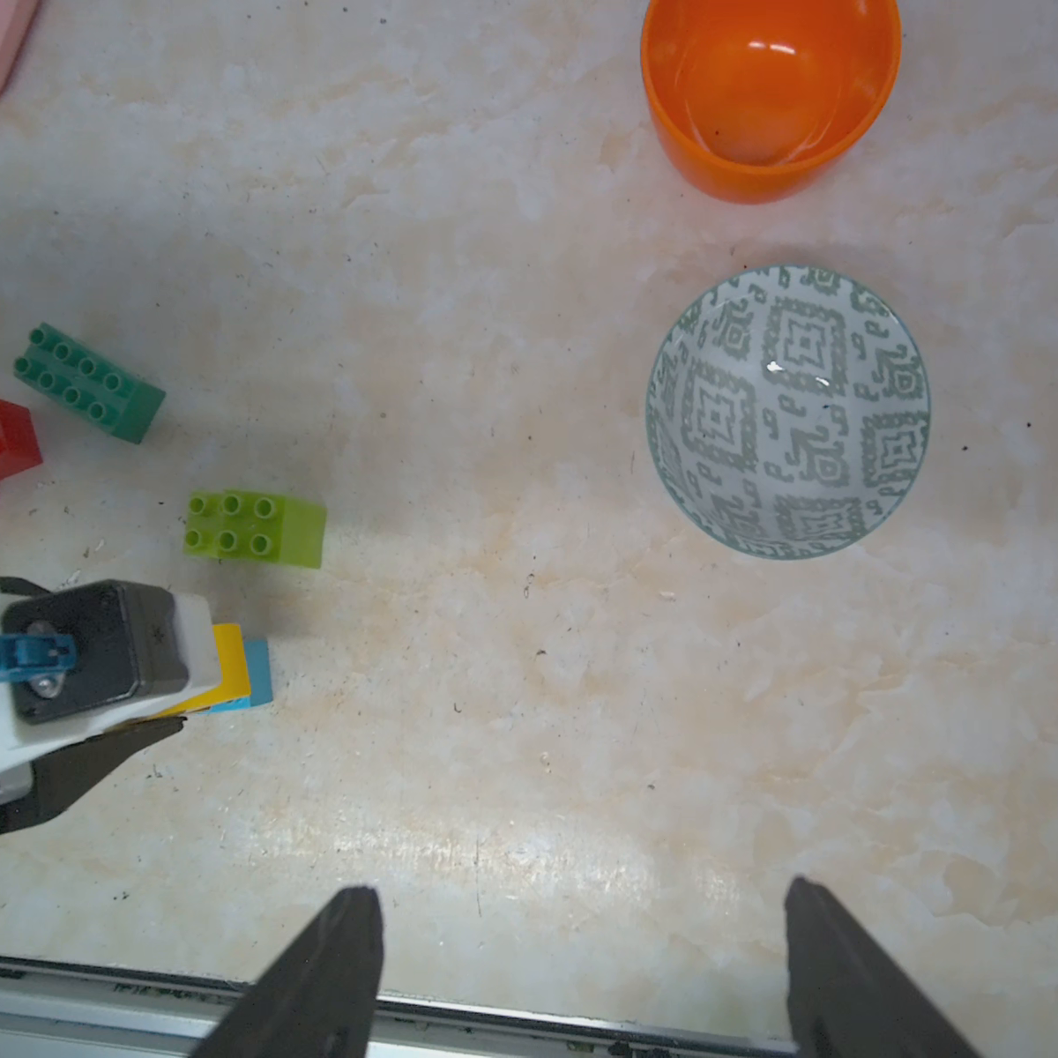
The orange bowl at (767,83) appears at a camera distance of 0.285 meters.
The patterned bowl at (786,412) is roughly 0.114 meters across.
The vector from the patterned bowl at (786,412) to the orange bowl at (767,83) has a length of 0.148 meters.
